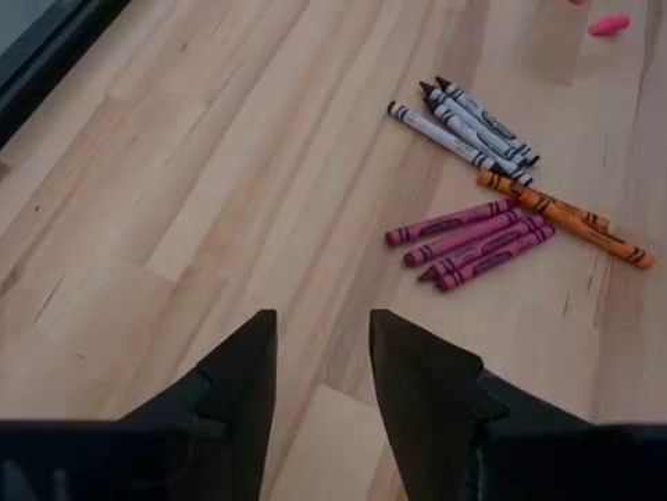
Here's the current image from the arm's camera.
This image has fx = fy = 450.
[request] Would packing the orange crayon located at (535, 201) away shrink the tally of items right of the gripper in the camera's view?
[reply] yes
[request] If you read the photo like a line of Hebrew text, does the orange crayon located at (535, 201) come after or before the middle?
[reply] before
